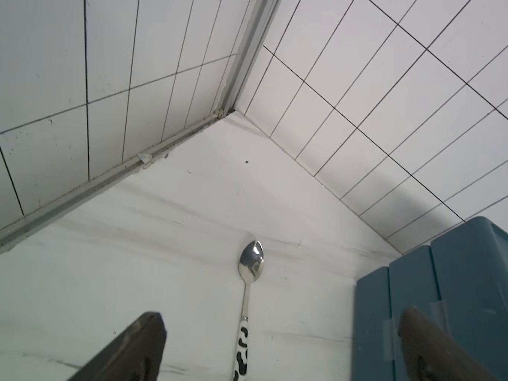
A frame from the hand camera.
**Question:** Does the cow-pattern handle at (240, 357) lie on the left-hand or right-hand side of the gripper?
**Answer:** left

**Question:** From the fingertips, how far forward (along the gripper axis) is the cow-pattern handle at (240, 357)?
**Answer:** 0.107 m

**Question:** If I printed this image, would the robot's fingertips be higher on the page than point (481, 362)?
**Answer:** yes

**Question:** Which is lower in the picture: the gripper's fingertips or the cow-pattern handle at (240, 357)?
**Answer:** the cow-pattern handle at (240, 357)

